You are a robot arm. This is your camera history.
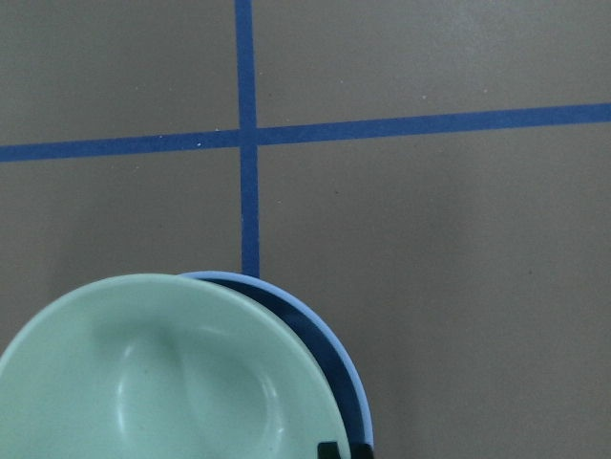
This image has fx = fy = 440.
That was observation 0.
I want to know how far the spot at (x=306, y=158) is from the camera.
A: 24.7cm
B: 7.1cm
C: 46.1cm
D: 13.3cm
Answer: A: 24.7cm
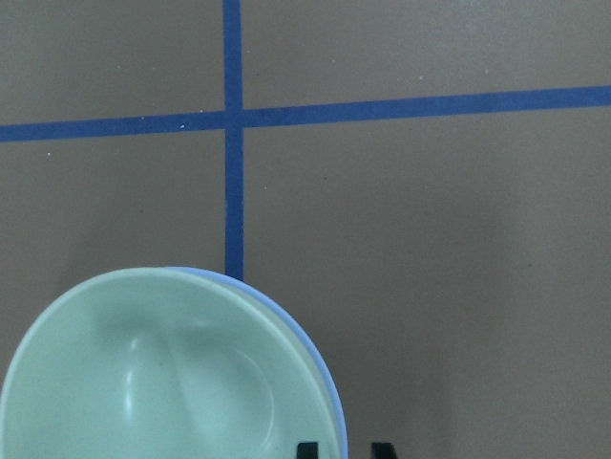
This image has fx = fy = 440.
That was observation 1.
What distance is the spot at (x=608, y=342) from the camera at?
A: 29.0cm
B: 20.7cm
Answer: B: 20.7cm
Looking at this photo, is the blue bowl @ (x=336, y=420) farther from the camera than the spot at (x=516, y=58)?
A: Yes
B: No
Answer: B: No
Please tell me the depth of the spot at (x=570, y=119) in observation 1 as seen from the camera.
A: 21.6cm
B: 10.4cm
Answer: A: 21.6cm
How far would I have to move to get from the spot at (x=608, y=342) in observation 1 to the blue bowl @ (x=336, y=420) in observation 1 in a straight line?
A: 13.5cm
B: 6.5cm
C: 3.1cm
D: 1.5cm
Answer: A: 13.5cm
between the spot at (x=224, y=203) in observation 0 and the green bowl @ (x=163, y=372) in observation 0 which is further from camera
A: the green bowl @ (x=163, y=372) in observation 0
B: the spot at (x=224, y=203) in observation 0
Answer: B: the spot at (x=224, y=203) in observation 0
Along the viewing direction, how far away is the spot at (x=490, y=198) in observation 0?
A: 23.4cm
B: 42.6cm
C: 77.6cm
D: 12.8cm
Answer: A: 23.4cm
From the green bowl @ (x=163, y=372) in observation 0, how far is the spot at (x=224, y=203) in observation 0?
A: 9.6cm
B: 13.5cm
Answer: A: 9.6cm
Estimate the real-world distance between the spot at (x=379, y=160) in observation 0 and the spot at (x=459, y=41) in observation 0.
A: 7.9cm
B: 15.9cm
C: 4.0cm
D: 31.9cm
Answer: A: 7.9cm
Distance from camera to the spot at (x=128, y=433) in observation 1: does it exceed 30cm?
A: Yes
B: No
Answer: B: No
